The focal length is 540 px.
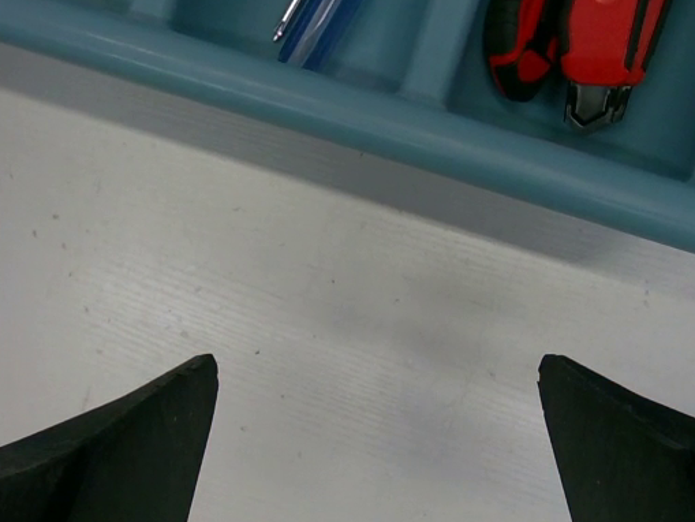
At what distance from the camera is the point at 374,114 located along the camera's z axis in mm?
180

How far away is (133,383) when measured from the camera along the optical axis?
294 mm

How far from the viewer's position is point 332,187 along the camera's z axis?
276 mm

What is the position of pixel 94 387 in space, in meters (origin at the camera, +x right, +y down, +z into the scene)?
(-0.138, 0.069, 0.298)

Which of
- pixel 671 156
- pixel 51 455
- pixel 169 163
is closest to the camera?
pixel 51 455

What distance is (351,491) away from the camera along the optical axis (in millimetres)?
276

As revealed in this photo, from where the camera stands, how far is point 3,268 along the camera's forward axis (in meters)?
0.30

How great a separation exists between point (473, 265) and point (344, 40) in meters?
0.13

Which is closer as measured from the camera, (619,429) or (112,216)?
(619,429)

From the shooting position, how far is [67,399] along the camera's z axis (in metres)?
0.30

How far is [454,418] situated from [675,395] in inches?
4.31

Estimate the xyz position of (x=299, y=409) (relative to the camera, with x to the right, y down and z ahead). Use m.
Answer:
(-0.025, 0.078, 0.280)

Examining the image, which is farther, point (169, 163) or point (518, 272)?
point (169, 163)

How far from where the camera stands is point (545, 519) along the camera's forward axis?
0.26 meters

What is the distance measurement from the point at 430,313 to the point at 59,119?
8.75 inches

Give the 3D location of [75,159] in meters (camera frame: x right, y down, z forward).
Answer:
(-0.145, -0.054, 0.297)

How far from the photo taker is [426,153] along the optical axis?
0.18 meters

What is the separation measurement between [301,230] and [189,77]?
0.10 meters

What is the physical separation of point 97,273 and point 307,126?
0.562 ft

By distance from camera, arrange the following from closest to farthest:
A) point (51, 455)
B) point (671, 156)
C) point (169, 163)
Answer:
point (51, 455) < point (671, 156) < point (169, 163)

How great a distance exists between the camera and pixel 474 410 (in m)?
0.27

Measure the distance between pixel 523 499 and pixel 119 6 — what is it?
12.78 inches
